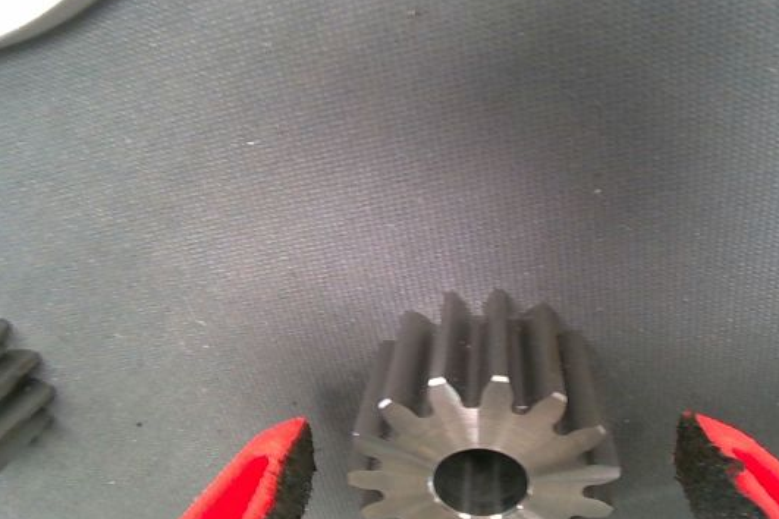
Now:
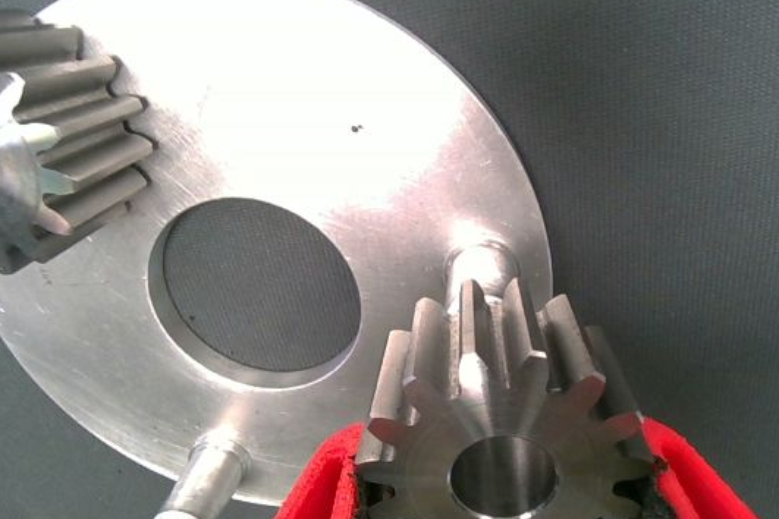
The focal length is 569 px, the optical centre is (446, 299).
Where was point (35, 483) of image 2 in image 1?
out of view
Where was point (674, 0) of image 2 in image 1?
out of view
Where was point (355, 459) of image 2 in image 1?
on the gripper
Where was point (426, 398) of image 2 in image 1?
moved
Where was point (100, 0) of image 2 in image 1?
out of view
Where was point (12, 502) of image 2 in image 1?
out of view
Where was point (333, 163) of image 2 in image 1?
out of view
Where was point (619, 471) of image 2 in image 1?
on the gripper
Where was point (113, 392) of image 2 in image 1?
out of view
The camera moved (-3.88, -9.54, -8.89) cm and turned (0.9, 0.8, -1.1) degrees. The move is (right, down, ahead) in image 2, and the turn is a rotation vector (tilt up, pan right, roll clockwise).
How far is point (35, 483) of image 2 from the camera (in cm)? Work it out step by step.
Match in image 1: out of view, so can't triangulate
Depth ≈ 17.4 cm
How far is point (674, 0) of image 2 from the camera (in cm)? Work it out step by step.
Match in image 1: out of view, so can't triangulate
Depth ≈ 10.1 cm
